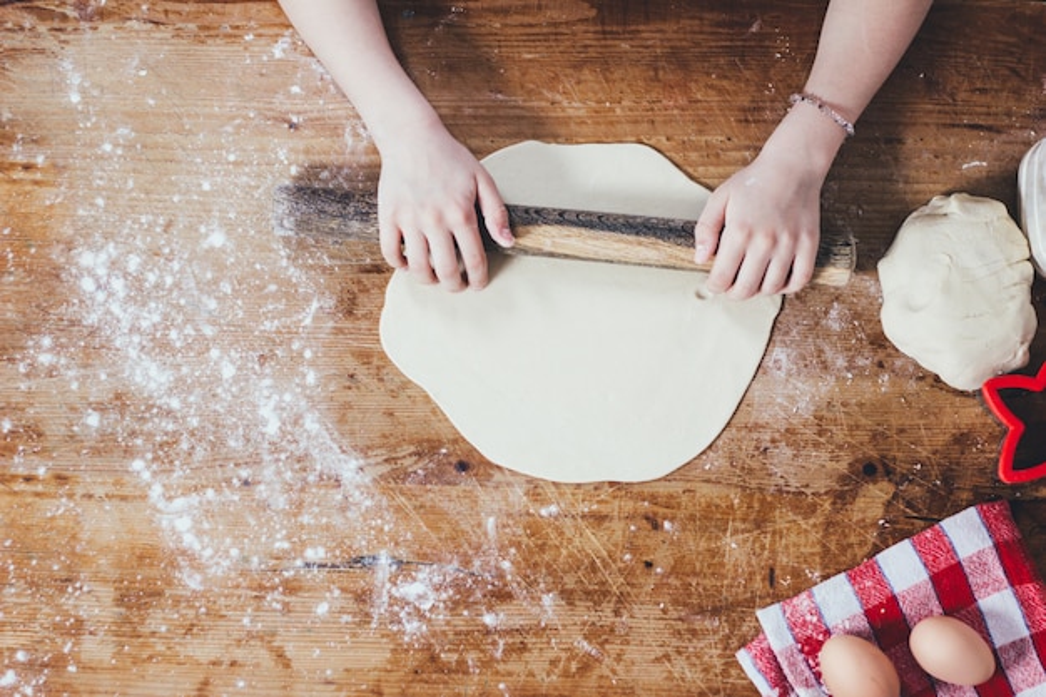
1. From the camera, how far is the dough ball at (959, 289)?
80 cm.
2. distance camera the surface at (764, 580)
84 cm.
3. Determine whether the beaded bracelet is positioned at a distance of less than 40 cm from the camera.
No.
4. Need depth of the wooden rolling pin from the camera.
79 cm.
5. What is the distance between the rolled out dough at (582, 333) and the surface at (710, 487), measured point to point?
14 cm.
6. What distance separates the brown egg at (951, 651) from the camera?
78 cm.
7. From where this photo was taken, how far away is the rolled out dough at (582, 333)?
84 cm.
